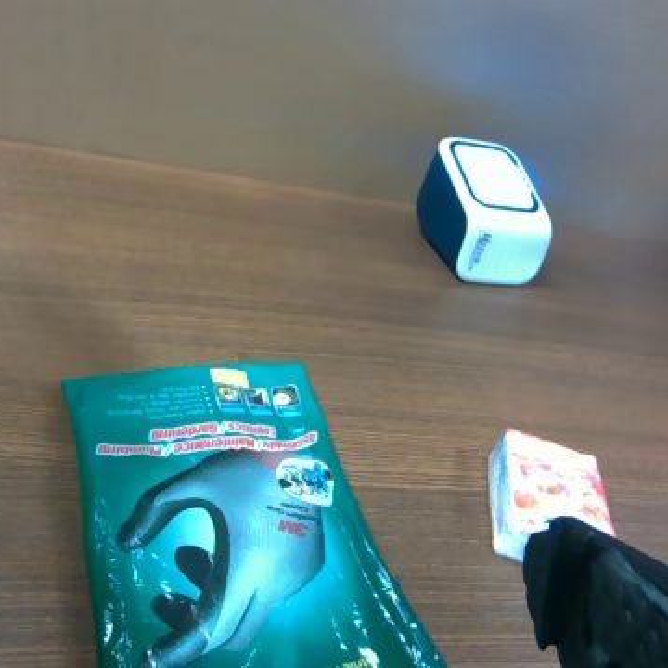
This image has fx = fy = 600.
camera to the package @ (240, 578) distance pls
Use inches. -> 9.7 in.
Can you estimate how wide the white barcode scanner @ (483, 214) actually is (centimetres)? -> 11.5 cm.
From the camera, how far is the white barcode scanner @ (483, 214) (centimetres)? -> 50.5 cm.
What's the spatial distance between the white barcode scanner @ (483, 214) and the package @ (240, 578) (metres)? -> 0.383 m.
